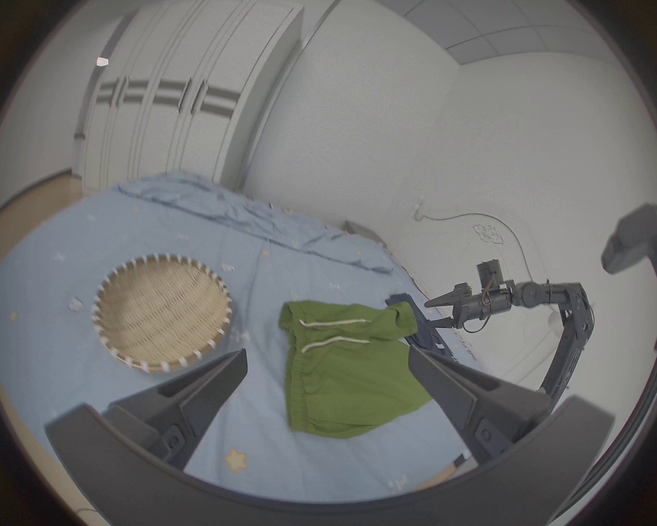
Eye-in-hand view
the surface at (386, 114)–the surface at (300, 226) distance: 1.540 meters.
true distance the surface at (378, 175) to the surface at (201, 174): 1.631 meters.
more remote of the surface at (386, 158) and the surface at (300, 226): The surface at (386, 158).
